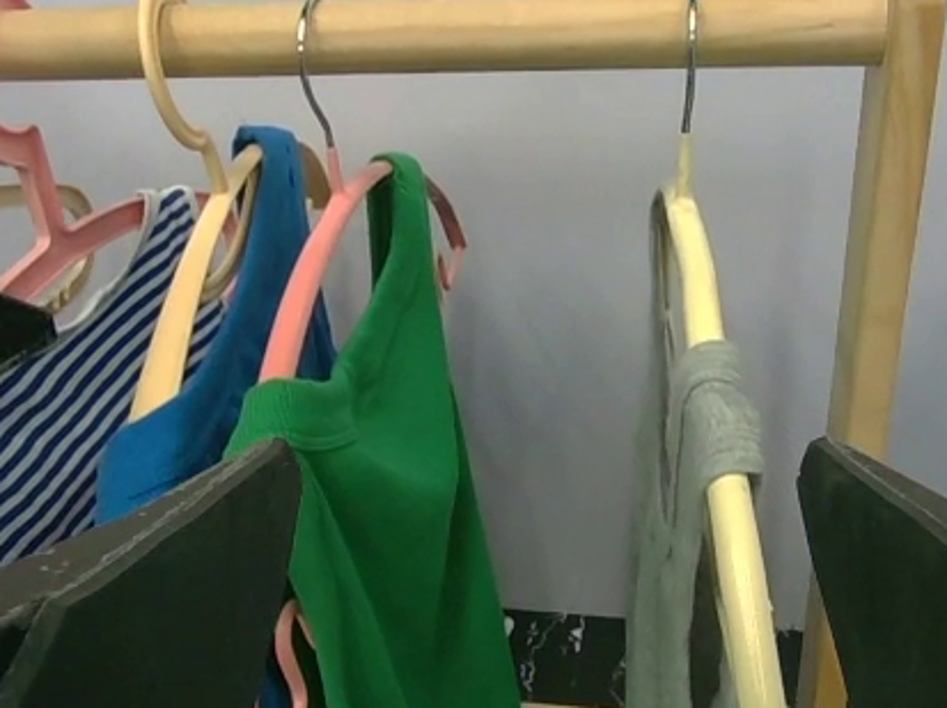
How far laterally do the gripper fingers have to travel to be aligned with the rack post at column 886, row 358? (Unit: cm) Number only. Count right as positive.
+13.3
